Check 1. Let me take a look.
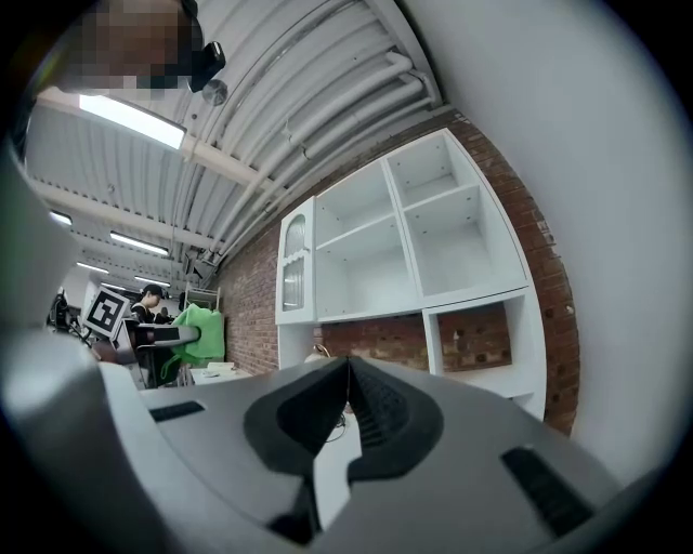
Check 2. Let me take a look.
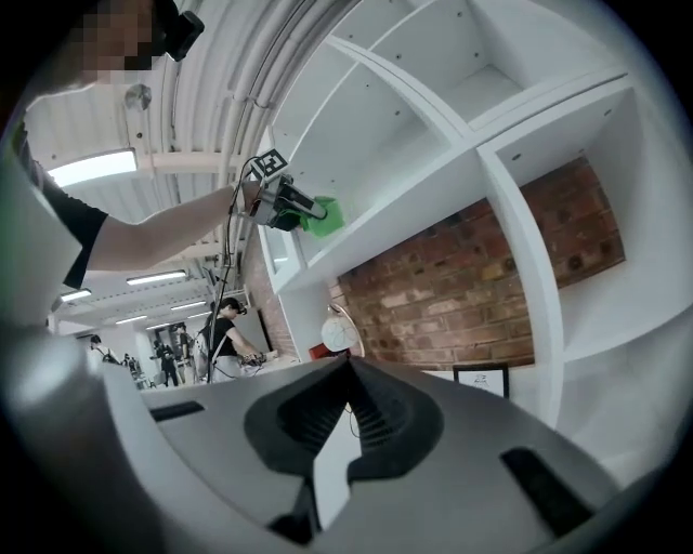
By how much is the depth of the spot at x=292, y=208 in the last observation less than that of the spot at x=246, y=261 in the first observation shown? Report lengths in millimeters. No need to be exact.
1935
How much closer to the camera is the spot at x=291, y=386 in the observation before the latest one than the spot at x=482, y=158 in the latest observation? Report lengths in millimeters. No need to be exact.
65
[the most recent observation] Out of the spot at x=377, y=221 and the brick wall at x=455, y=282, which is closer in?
spot at x=377, y=221
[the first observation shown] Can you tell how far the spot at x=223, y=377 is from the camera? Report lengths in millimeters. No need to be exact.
1318
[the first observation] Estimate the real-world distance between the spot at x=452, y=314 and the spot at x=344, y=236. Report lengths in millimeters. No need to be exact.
562
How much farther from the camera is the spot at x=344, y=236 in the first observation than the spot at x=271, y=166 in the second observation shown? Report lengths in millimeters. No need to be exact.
390
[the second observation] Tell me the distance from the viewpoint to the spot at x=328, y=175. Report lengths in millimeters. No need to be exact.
534
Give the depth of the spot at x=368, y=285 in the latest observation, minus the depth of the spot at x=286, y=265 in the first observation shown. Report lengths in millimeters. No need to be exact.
-152
